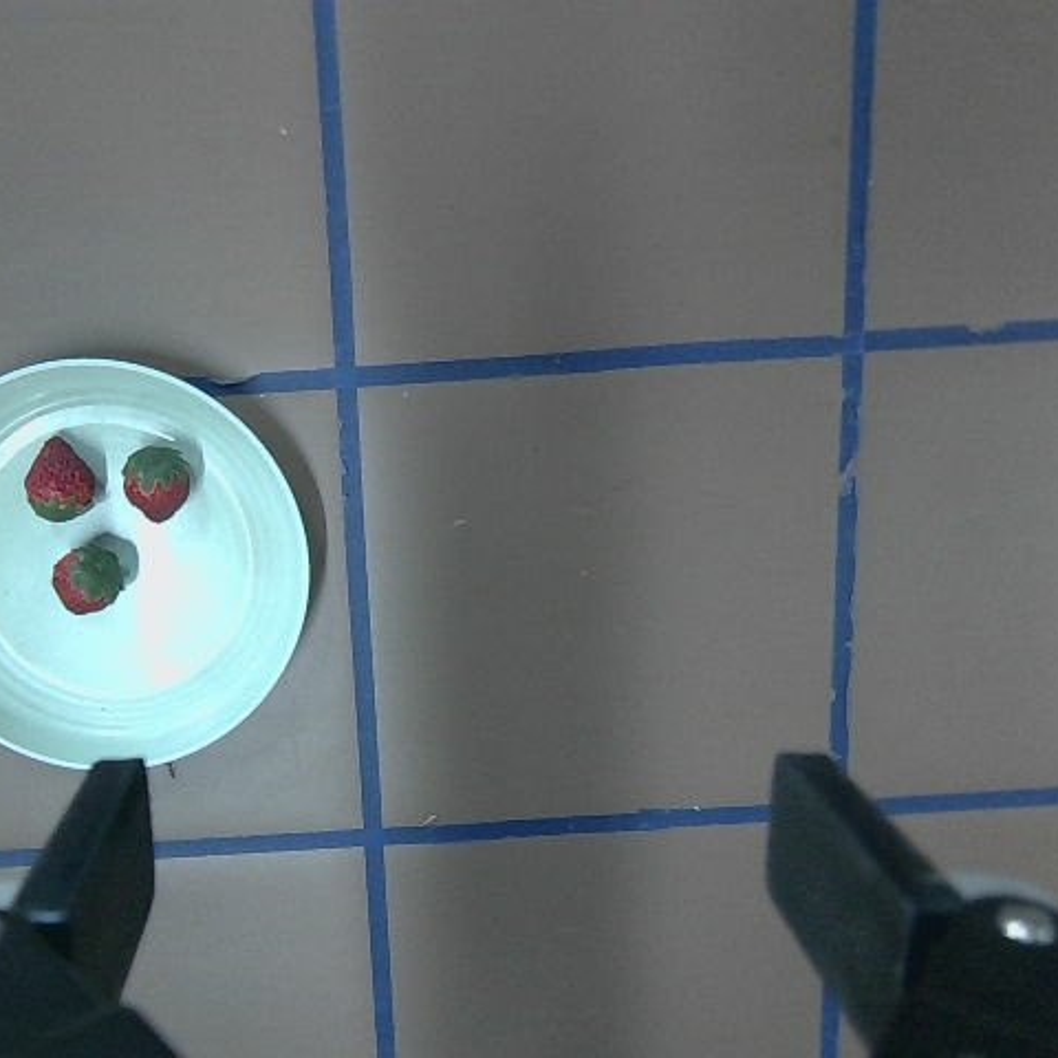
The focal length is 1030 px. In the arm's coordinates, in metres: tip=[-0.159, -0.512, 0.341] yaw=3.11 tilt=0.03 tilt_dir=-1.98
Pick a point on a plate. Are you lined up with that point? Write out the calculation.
Plate: at (153, 677)
Spot straight below the gripper: (415, 481)
Error right in the image ≈ -0.131 m
Error up in the image ≈ -0.095 m
Image right, in the arm's axes = (cos(yaw), sin(yaw)) = (cos(3.11), sin(3.11)) = (-1.000, 0.032)
Image up, in the arm's axes = (-sin(yaw), cos(yaw)) = (-0.032, -1.000)
Move = error right × image right + error up × image up = -0.131 × (-1.000, 0.032) + (-0.095) × (-0.032, -1.000) = (0.134, 0.091) m
Target = tip + move = (-0.159, -0.512) + (0.134, 0.091) = (-0.025, -0.421) m
Length of the move = √(0.134² + 0.091²) = 0.162 m
Lined up (within 0.02 m)? 0.162 ≥ 0.02, so no
